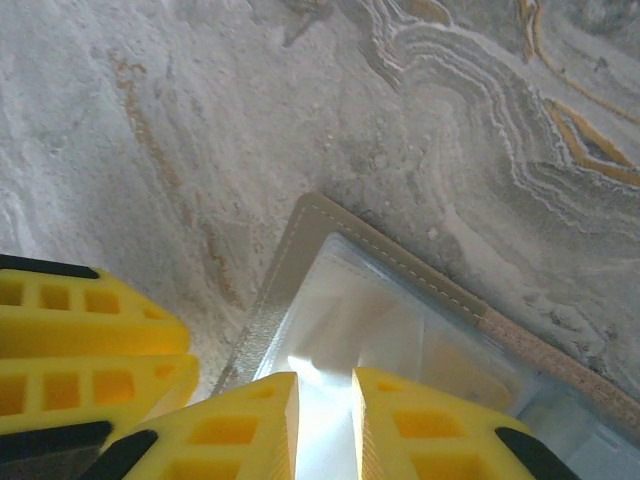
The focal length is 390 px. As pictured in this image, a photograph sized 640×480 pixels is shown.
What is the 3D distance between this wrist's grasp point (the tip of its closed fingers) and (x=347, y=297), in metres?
0.029

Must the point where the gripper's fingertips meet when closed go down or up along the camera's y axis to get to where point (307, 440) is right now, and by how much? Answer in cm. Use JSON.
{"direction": "down", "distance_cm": 2.9}

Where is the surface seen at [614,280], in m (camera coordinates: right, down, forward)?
(0.063, 0.009, 0.083)

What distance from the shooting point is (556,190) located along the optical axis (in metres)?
0.087

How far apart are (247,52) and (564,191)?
0.103 meters

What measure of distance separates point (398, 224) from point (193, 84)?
93mm

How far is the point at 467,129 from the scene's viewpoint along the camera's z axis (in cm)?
9.5

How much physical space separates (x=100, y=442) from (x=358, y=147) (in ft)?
0.320

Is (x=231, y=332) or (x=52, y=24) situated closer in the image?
(x=231, y=332)

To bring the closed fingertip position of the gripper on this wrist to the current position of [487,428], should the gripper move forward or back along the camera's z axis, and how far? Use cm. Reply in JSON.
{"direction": "back", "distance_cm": 3.0}

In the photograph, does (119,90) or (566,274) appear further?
(119,90)

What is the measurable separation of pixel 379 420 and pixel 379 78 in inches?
3.34

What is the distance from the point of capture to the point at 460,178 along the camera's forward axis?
0.097 meters

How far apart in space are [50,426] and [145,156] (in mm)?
108

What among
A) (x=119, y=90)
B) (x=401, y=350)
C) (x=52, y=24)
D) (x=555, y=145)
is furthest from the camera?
(x=52, y=24)

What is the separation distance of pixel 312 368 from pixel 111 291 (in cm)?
7.0

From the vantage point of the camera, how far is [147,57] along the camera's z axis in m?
0.155

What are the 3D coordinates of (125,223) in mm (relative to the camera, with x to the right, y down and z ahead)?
(-87, -8, 173)

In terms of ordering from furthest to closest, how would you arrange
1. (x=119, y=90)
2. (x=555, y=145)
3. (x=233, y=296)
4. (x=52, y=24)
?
(x=52, y=24) → (x=119, y=90) → (x=233, y=296) → (x=555, y=145)

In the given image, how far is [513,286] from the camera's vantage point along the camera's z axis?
0.093 m

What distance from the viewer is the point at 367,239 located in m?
0.112

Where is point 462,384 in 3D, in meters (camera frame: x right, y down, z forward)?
(0.036, 0.037, 0.099)

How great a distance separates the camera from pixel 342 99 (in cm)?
11.2

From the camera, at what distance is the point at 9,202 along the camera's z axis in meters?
0.234

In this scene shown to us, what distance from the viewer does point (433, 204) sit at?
102mm

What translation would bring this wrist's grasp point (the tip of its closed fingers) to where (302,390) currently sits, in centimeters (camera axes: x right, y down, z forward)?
(-0.7, 1.2, 3.0)

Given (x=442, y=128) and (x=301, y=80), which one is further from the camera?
(x=301, y=80)
